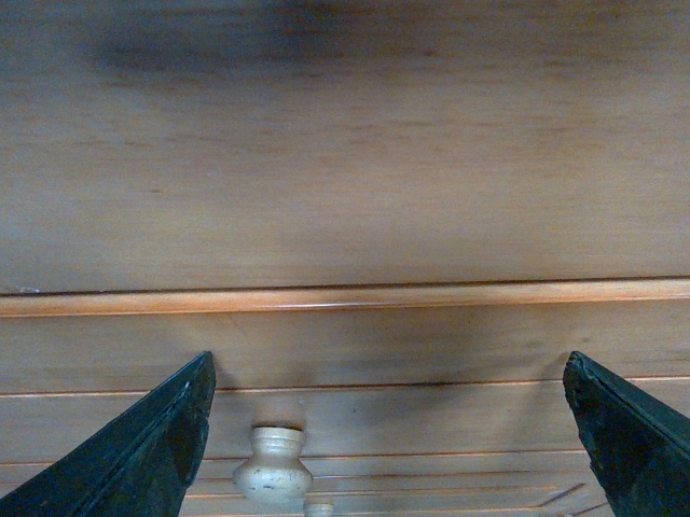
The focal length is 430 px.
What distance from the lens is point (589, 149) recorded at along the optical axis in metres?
0.06

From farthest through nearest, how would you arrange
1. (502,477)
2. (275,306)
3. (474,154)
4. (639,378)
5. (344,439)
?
(502,477) → (344,439) → (639,378) → (275,306) → (474,154)

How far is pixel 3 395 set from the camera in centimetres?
11.3

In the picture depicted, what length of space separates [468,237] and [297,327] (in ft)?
0.13

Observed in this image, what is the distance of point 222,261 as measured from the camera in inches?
2.97

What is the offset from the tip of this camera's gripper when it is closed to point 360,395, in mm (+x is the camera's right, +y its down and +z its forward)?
(-4, 13, 15)

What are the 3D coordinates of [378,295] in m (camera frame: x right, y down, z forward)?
(0.006, 0.006, 0.081)

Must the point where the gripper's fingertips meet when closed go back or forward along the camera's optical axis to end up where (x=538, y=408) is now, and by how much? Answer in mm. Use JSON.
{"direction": "forward", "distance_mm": 23}

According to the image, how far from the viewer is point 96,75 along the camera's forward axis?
0.05 m

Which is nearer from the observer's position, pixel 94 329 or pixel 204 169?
pixel 204 169

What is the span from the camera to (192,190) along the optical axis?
2.55 inches

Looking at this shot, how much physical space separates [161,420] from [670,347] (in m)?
0.11

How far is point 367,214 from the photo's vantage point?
0.223 feet

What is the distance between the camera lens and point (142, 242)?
7.3cm

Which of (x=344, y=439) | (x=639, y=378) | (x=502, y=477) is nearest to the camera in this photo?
(x=639, y=378)

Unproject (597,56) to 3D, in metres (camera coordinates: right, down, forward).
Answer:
(0.031, -0.025, 0.052)

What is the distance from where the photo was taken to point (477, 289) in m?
0.08

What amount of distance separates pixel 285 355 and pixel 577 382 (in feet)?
0.21

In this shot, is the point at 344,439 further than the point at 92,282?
Yes

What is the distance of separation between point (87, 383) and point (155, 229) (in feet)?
0.20

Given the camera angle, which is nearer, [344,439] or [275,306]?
[275,306]

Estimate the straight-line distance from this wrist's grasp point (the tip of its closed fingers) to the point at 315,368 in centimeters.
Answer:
1.5

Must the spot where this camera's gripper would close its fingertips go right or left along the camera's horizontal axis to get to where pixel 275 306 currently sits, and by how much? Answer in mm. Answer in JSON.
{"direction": "left", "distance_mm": 22}

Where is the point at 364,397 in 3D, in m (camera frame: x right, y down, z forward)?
(0.005, 0.037, 0.117)

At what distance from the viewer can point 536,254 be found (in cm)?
7.5

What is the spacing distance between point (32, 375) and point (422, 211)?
0.333ft

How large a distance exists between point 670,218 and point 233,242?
2.86 inches
